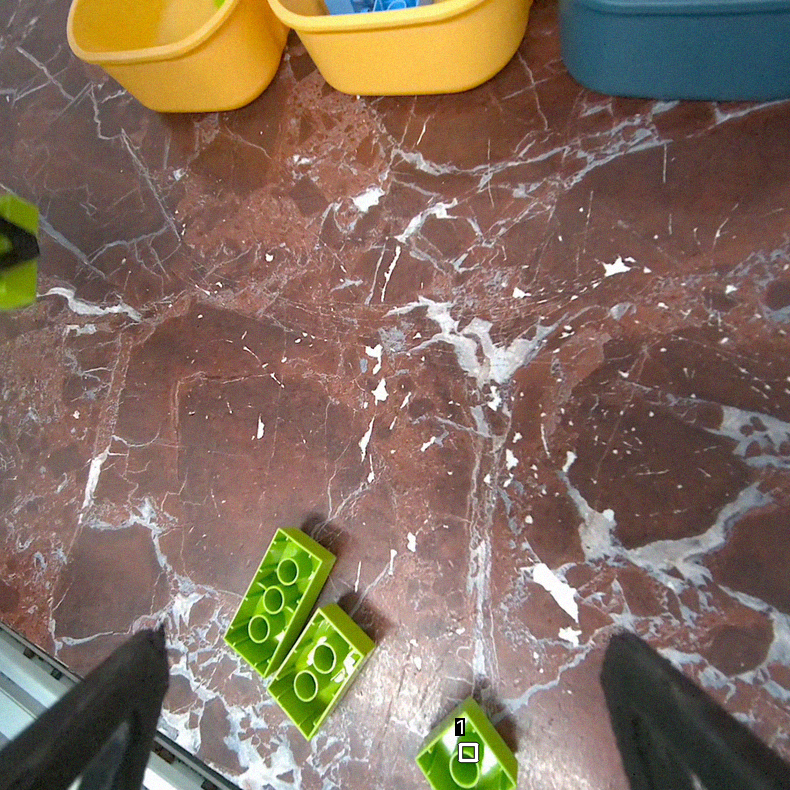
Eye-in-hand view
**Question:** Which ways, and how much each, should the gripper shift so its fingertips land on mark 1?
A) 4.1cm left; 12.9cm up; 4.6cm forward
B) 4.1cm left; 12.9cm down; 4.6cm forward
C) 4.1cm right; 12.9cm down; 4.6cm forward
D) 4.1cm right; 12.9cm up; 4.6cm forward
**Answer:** C) 4.1cm right; 12.9cm down; 4.6cm forward

